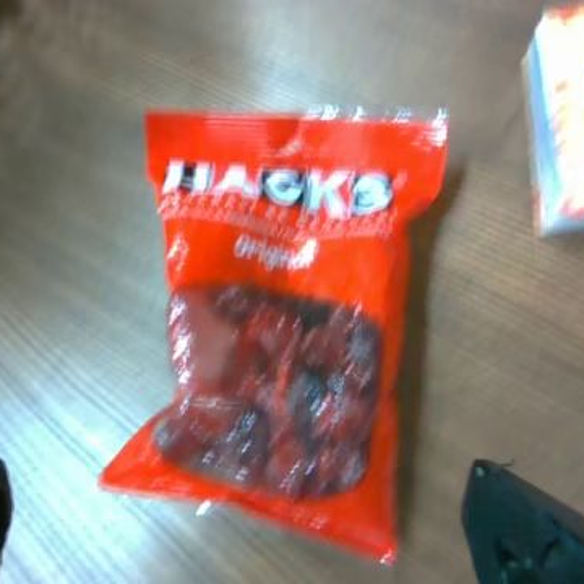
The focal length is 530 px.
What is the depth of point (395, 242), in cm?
19.1
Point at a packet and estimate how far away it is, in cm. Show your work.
Position in the image: (291, 192)
Opposite edges: (249, 511), (298, 116)
Size in the image = √((298 − 249)² + (511 − 116)²) = 398 px
Physical size ≈ 14.3 cm
Distance from the camera = focal length × physical size / size in the image = 530 × 14.3 / 398 = 19.0 cm
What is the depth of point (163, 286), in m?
0.254
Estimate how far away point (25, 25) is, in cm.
31.6
